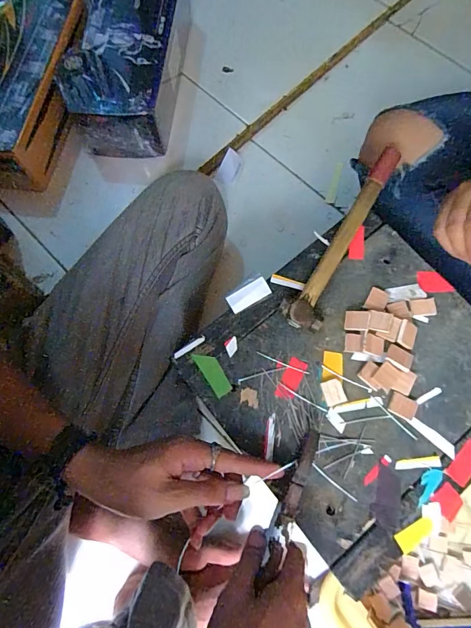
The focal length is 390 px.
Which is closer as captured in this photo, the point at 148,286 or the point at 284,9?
the point at 148,286

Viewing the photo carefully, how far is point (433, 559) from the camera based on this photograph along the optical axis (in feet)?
1.704

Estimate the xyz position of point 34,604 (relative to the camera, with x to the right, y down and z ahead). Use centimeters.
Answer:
(-18.1, 26.0, 35.9)

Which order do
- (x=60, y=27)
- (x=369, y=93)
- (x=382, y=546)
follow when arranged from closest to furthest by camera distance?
(x=382, y=546) → (x=60, y=27) → (x=369, y=93)

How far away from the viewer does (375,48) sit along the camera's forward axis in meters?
0.746

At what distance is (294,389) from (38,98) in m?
0.576

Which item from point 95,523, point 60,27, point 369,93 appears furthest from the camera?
point 369,93

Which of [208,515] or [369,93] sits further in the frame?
[369,93]

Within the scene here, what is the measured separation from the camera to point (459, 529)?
527 mm

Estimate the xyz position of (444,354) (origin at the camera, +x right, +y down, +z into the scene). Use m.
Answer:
(0.211, 0.040, 0.397)

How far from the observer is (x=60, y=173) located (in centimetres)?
64.9

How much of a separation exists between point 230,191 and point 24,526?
546 millimetres

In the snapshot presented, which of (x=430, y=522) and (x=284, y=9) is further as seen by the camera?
(x=284, y=9)

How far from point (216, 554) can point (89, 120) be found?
24.59 inches

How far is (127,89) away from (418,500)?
2.114 feet

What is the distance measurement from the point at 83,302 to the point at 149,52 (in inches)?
15.92

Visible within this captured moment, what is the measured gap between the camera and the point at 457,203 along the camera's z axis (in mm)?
363

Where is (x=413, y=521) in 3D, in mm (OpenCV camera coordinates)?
(159, 185, 358)

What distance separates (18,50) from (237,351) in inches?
23.59

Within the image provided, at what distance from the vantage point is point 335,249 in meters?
0.413

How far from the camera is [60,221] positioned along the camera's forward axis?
644mm

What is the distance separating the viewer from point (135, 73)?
58.3 cm

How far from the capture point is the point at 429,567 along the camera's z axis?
517mm
